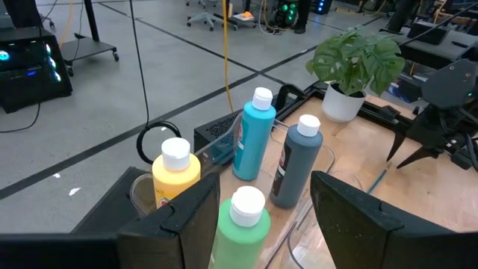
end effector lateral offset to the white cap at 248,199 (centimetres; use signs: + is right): -0.4
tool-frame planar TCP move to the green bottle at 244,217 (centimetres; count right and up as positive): [-0.7, -7.4]
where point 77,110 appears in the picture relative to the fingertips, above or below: above
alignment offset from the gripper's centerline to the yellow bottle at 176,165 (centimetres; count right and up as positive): [-7.4, -5.2]
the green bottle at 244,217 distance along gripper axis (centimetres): 6.6
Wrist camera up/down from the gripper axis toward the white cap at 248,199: down
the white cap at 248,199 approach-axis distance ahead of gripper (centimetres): 7.4
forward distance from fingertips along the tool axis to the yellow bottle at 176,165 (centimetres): 11.6
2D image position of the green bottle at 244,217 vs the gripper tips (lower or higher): lower
